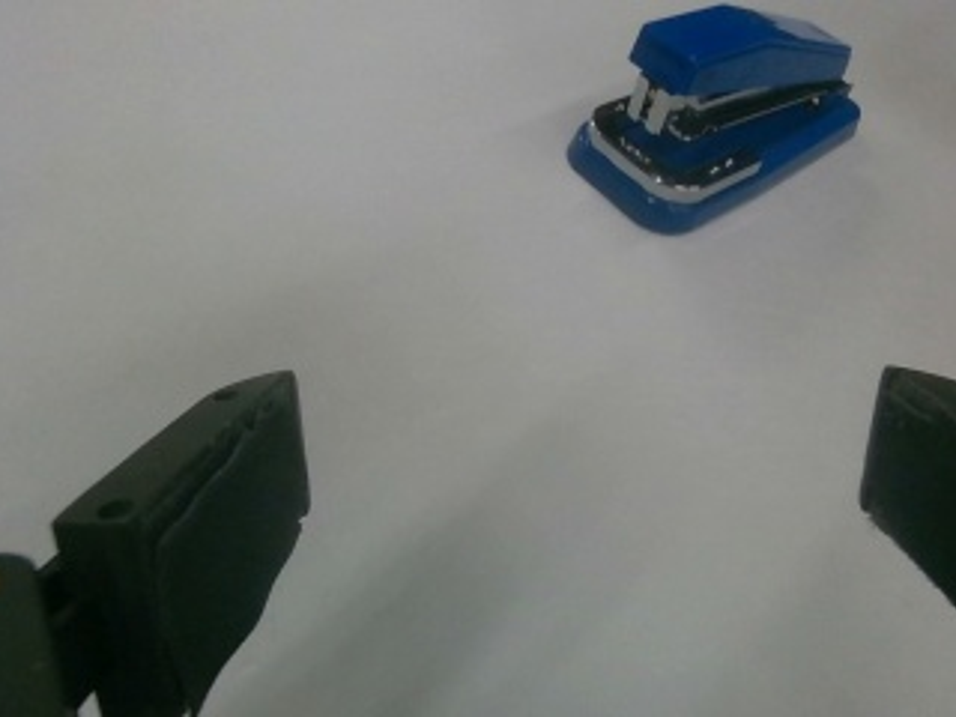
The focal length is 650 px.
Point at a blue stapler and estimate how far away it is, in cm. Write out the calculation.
Location: (736, 112)
Edge pixels: (589, 179), (822, 34)
Size in pixels = √((822 − 589)² + (179 − 34)²) = 274 px
Actual size ≈ 10.0 cm
Distance = focal length × actual size ÷ size in pixels = 650 × 10.0 ÷ 274 = 23.7 cm
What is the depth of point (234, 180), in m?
0.210
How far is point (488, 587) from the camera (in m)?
0.147
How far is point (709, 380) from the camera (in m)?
0.191
